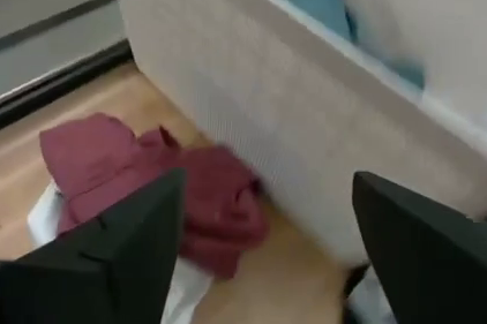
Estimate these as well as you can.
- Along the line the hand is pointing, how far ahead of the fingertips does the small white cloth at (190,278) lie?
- 13.4 centimetres
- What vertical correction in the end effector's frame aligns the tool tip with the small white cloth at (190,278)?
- down 16.0 centimetres
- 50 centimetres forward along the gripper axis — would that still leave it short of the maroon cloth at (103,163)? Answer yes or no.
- no
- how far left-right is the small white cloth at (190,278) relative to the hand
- left 4.6 centimetres
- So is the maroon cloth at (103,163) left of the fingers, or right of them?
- left
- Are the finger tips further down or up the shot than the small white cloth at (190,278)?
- up
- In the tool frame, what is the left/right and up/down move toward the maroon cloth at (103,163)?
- left 12.7 centimetres; down 9.2 centimetres
